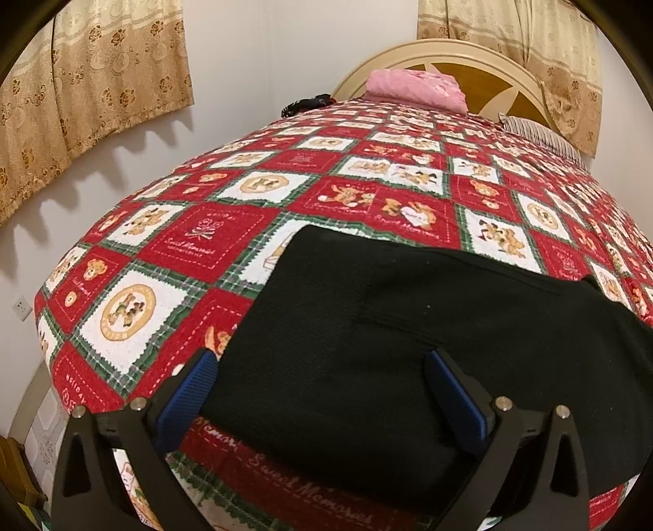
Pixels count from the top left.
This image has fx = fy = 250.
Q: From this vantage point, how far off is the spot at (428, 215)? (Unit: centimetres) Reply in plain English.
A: From the lens, the spot at (428, 215) is about 21.7 cm away.
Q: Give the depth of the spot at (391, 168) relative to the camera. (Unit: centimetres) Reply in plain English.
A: Along the camera's viewing axis, the spot at (391, 168) is 30.4 cm out.
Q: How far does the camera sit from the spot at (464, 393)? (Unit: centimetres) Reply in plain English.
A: From where the picture was taken, the spot at (464, 393) is about 7.4 cm away.
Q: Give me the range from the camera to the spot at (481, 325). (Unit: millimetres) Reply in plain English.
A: The distance from the camera to the spot at (481, 325) is 115 mm.
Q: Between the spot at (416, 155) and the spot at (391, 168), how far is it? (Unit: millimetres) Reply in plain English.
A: The vector from the spot at (391, 168) to the spot at (416, 155) has a length of 100 mm.
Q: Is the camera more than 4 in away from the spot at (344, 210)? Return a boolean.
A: true
